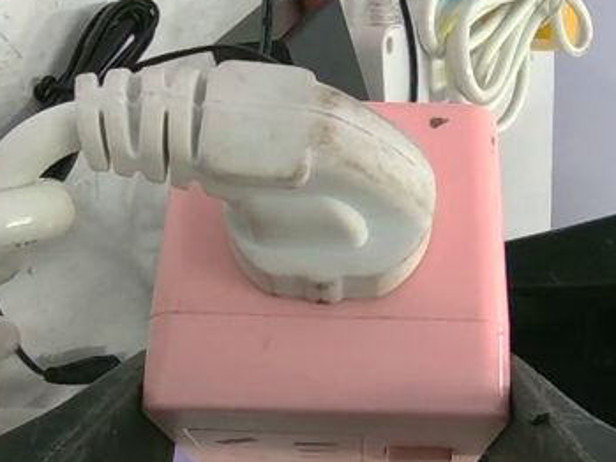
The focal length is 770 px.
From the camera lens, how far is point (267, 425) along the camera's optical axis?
0.401ft

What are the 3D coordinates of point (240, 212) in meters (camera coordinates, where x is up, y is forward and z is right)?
(0.003, 0.112, -0.009)

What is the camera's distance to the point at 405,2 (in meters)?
0.34

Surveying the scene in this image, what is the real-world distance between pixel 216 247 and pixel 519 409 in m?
0.06

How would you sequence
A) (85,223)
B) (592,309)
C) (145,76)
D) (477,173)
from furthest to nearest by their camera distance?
(85,223)
(592,309)
(477,173)
(145,76)

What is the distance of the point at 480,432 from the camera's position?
12.3cm

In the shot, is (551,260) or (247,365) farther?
(551,260)

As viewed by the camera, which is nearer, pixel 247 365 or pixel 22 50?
pixel 247 365

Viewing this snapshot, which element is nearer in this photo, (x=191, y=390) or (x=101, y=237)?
(x=191, y=390)

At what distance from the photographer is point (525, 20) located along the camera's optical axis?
15.93 inches

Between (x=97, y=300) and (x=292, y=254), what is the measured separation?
0.14 metres

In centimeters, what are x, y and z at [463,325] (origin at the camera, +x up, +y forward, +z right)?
(-1.5, 12.0, 2.5)

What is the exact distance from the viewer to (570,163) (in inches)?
31.51

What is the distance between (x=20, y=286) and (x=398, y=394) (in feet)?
0.44

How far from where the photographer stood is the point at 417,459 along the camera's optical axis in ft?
0.45

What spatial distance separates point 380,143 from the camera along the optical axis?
0.11 meters

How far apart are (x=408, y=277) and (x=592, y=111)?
2.341 feet

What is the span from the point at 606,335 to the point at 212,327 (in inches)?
4.53

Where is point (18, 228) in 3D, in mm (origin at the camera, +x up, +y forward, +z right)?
(0, 113, -41)

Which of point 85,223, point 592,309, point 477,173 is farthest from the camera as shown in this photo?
point 85,223

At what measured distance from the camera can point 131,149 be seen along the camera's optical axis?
10.6 centimetres

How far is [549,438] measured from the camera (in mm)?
96

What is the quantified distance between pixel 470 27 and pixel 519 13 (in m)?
0.03
